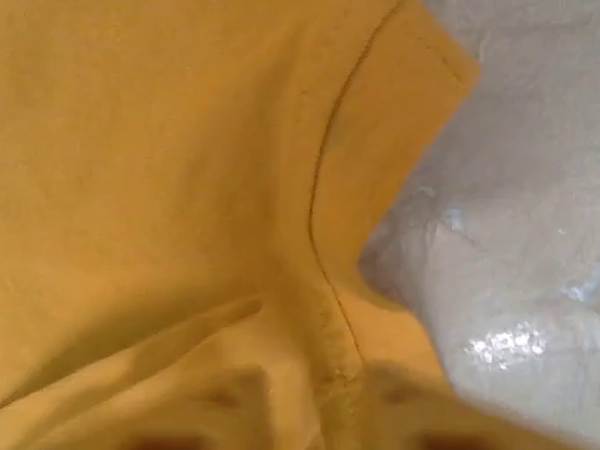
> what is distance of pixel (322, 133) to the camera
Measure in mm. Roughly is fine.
~111 mm.
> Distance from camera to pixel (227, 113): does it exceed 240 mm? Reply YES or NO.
NO.
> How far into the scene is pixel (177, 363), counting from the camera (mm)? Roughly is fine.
~128 mm.
